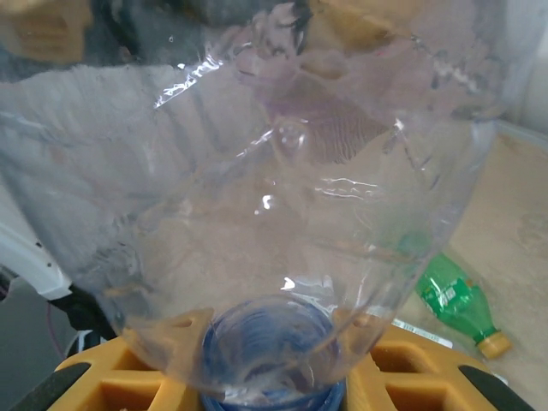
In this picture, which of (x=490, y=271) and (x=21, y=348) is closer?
(x=490, y=271)

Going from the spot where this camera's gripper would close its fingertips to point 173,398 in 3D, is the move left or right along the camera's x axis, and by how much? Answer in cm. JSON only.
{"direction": "left", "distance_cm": 1.7}

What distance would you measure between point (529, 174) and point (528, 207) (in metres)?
0.078

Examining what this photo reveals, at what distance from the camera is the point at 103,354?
6.9cm

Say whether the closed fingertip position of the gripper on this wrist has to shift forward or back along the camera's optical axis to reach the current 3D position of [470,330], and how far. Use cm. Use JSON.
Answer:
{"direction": "forward", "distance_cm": 27.9}

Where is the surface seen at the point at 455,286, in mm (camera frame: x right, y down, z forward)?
(210, 94, 382)

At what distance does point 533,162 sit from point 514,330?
0.315m

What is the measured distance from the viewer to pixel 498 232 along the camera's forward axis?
479 mm

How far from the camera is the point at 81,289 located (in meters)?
0.432

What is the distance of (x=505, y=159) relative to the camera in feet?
1.890

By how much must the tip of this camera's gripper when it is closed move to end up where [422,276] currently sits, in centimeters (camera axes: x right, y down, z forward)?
(18.6, 5.6, 32.2)

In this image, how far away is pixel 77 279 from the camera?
1.430 feet

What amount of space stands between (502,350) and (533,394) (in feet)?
0.150

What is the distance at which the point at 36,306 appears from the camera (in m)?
0.659

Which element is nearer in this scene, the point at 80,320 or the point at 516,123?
the point at 80,320

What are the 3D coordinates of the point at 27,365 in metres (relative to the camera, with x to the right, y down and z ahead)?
(-0.411, 0.272, 0.563)

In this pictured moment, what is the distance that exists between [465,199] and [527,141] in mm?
175

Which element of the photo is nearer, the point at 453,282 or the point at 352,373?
the point at 352,373

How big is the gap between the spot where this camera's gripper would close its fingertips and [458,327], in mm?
373

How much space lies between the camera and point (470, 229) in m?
0.498

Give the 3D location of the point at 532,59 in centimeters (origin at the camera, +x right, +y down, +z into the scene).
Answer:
(48.5, -26.8, 62.4)

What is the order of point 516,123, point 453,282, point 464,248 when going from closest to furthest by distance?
point 453,282
point 464,248
point 516,123

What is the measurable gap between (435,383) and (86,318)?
19.65 inches

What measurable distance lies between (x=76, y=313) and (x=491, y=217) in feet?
1.988

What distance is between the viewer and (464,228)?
50.1 cm

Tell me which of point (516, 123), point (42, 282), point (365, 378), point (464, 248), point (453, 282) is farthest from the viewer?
point (516, 123)

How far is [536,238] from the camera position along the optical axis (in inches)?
17.98
